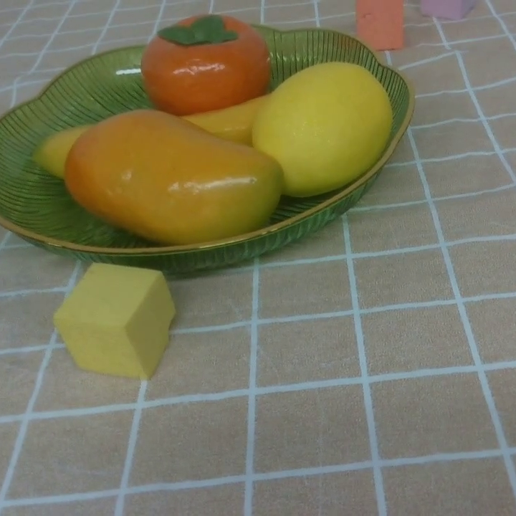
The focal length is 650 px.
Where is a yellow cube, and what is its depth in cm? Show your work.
Position in the image: (115, 318)
Edges: (57, 310), (170, 328)
Span in pixels = sqrt((170 - 57)^2 + (328 - 310)^2) = 114 px
Physical span ≈ 4.8 cm
Distance from the camera = focal length * physical span / span in pixels = 650 * 4.8 / 114 = 27.4 cm
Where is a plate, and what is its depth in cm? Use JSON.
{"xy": [26, 193], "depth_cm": 36.6}
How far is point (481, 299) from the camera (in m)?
0.303
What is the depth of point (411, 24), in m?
0.532
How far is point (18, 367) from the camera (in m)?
0.300
